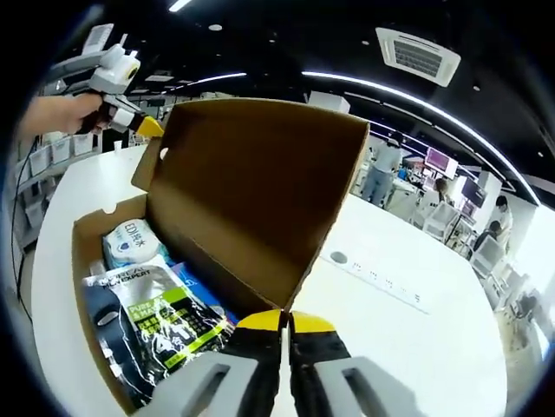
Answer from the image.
Prompt: How far back from the lens is the socket strip at <373, 282>?
Response: 0.3 m

Prompt: What's the camera's distance to the white pack at <130, 243>?
Response: 0.2 m

Prompt: Range to the table at <408, 347>?
Response: 0.2 m

Prompt: Between the spot at <357, 188> and the spot at <415, 195>, which is nearer the lens?
Response: The spot at <415, 195>

Prompt: Farther one, the spot at <272, 129> or the spot at <424, 132>?
Response: The spot at <424, 132>

